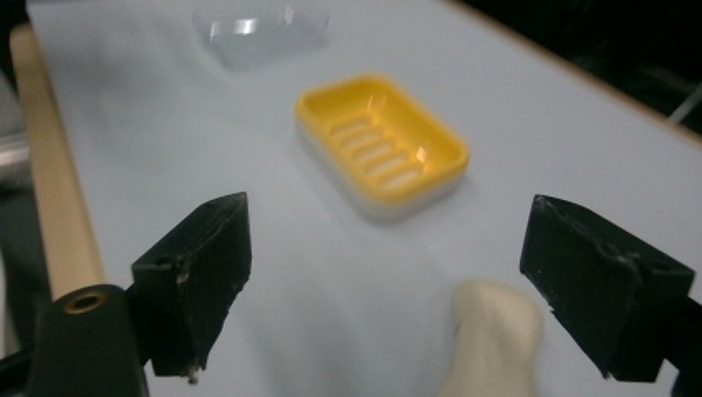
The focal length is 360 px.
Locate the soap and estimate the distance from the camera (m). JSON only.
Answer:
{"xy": [494, 339], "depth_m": 0.184}

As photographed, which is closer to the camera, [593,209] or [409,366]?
[409,366]

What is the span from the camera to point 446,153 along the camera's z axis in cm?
28.0

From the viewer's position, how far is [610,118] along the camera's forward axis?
38.1cm

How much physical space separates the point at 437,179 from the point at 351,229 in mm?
70

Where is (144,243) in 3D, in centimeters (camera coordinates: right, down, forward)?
(-13.4, 3.0, 23.4)

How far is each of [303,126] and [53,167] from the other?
0.623 feet

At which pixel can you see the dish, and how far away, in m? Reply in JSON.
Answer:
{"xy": [381, 144], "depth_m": 0.303}

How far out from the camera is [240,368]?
7.61 inches

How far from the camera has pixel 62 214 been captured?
0.800ft

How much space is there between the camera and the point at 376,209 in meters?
0.24

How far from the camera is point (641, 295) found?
61 mm

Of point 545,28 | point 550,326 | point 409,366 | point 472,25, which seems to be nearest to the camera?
point 409,366

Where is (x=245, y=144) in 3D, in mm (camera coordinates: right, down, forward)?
(-88, -45, 303)

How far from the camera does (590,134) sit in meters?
0.36

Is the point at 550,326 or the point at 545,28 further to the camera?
the point at 545,28

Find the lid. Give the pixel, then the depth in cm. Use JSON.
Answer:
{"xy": [255, 28], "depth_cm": 43.2}

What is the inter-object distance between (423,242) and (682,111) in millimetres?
1809

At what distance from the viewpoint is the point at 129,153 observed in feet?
0.94

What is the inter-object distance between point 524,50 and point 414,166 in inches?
11.70
